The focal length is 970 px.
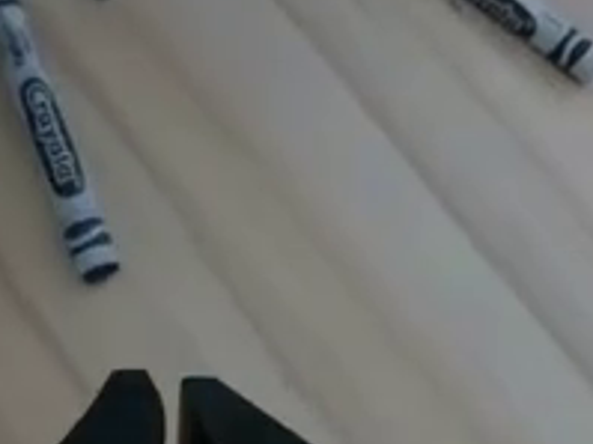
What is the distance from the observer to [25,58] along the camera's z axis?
20.7 cm

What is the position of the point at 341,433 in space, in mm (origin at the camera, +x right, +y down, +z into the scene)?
(8, 43, 201)

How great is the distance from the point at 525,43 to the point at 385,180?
0.189ft

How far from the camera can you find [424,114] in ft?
0.789

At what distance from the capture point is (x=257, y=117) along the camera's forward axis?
0.226 m

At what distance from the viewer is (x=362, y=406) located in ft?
0.672

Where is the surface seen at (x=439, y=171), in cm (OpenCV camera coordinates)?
(3.1, -1.1, 23.5)

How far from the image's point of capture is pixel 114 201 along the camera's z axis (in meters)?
0.206

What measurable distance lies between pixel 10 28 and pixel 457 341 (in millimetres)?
118

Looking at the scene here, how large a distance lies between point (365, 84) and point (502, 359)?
7.0 cm

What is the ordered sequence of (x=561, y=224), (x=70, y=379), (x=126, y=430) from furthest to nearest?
(x=561, y=224), (x=70, y=379), (x=126, y=430)

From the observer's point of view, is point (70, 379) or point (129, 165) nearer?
point (70, 379)

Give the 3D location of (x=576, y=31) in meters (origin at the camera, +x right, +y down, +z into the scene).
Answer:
(0.065, -0.046, 0.255)

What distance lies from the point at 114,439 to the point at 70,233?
0.387 feet

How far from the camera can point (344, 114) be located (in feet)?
0.767

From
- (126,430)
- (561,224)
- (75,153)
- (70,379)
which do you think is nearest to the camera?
(126,430)

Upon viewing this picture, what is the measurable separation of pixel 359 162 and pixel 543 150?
0.046 m

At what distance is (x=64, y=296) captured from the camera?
194 mm

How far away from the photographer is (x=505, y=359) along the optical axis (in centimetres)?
22.0

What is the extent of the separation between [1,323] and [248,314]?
0.051 m

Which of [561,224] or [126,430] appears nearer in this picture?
[126,430]

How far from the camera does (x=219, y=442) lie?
86mm
